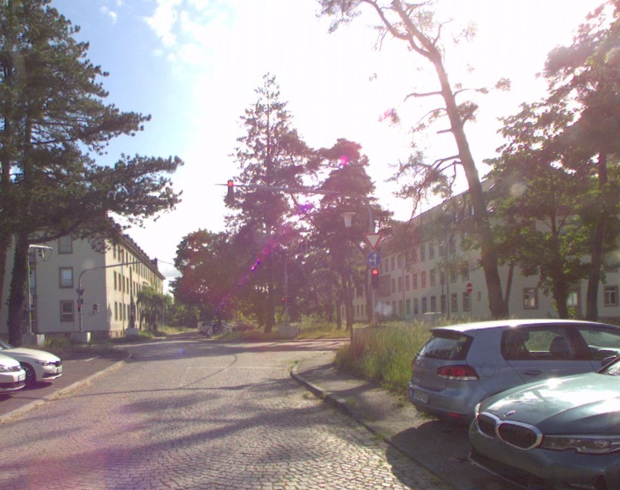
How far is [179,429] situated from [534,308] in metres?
58.0

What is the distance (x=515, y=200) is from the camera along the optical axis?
36.0 meters

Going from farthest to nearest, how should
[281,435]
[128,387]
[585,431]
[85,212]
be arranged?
[85,212] > [128,387] > [281,435] > [585,431]

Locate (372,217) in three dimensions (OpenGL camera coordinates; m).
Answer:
(4.30, 1.96, -42.53)

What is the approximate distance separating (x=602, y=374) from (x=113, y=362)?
741 inches

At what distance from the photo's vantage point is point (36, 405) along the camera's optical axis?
9697mm

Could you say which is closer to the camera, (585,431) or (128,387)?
(585,431)

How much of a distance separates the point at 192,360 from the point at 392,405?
43.7ft

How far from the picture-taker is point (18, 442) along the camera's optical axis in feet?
20.2

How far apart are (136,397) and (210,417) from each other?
288cm

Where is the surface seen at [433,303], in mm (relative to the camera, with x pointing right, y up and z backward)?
(15474, -7824, -73391)

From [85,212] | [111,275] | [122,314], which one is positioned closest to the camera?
[85,212]

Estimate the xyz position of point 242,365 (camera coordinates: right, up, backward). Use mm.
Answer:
(-2448, -4189, -18355)

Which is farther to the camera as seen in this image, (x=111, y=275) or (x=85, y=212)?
(x=111, y=275)

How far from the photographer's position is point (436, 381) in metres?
7.07

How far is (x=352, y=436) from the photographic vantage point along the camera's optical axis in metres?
7.26

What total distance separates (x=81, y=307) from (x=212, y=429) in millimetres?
49108

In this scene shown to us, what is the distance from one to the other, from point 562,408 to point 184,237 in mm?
60926

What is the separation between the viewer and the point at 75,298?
166ft

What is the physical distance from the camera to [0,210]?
74.8 feet

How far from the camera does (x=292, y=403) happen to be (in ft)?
32.1

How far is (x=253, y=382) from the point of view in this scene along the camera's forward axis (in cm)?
1292

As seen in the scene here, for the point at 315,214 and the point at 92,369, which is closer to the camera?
the point at 92,369
